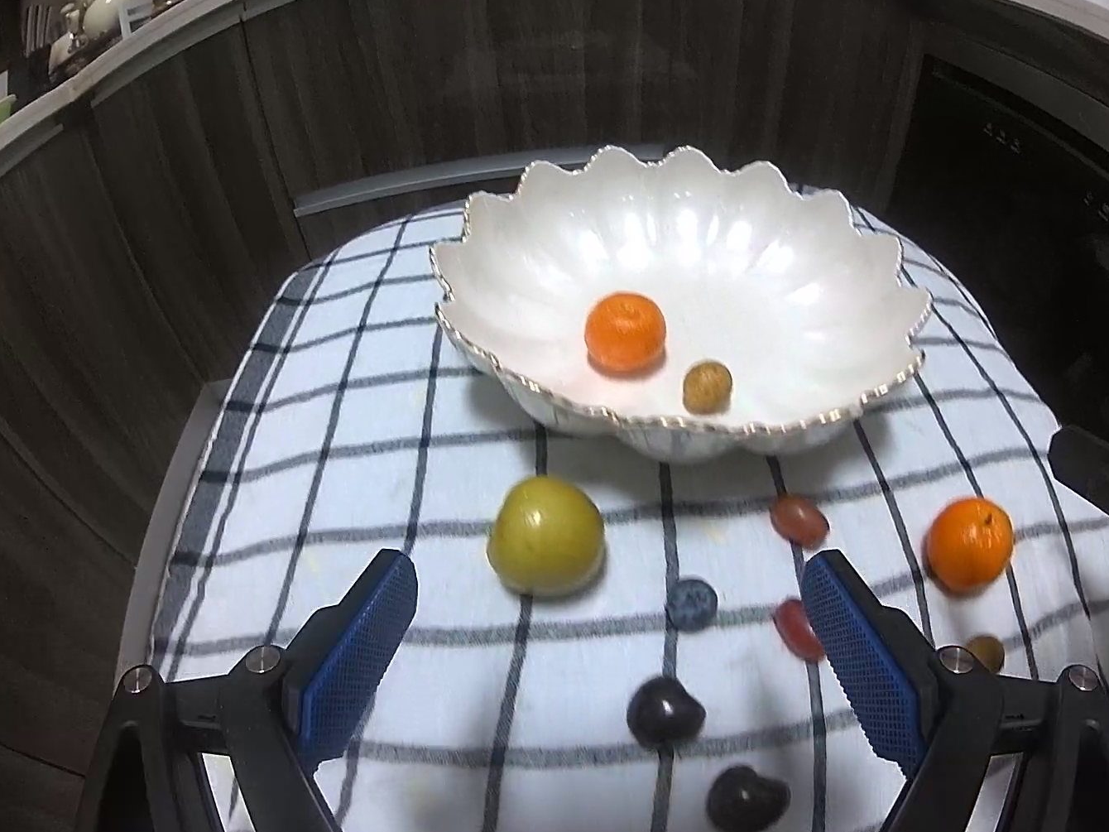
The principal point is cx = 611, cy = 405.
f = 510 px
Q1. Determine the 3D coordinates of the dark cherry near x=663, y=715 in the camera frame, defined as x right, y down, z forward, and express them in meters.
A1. (0.019, 0.104, 0.153)

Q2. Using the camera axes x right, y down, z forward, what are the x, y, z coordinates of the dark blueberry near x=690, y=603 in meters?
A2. (0.033, 0.075, 0.190)

